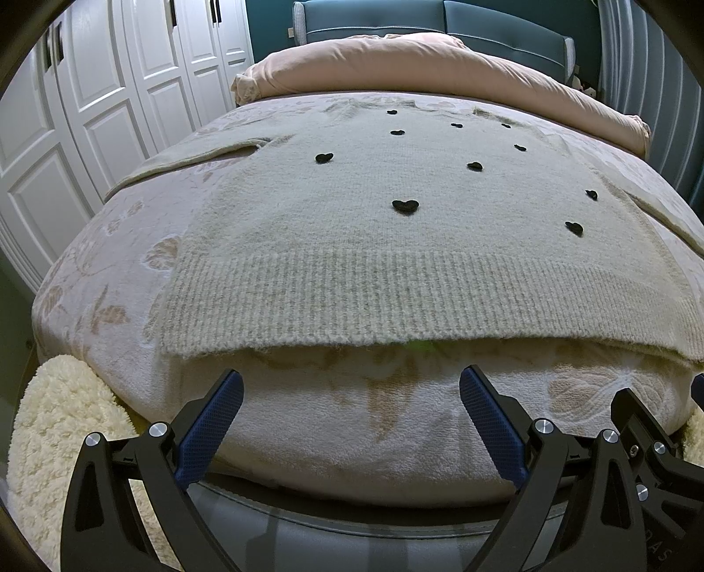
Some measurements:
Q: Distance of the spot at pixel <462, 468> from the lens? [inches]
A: Close to 3.6 inches.
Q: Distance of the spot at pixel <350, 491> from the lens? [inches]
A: Close to 3.8 inches.
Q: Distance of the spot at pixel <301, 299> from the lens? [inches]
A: Close to 5.5 inches.
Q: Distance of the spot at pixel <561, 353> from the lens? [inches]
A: Close to 4.6 inches.
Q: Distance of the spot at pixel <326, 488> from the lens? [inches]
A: Close to 3.9 inches.
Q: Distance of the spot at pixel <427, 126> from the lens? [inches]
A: Close to 13.8 inches.
